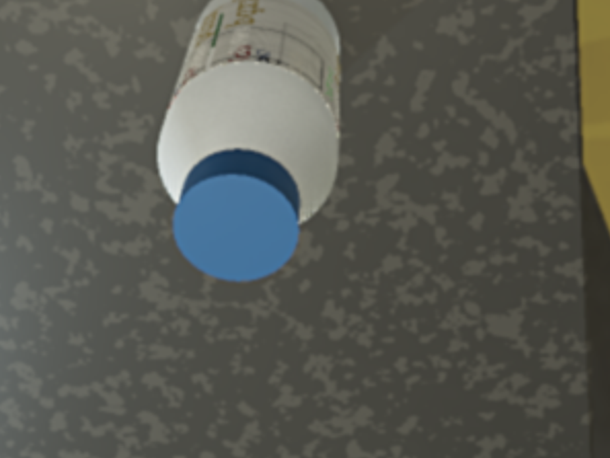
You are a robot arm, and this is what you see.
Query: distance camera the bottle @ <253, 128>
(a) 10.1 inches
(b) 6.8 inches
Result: a
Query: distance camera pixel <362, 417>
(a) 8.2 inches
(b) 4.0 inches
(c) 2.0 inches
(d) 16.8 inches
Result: d
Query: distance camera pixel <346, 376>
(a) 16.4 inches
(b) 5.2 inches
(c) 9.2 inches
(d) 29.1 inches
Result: a
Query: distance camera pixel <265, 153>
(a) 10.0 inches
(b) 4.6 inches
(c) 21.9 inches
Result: a
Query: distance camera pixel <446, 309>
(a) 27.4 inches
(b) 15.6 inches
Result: b
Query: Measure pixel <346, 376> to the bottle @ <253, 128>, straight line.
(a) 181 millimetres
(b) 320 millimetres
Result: a
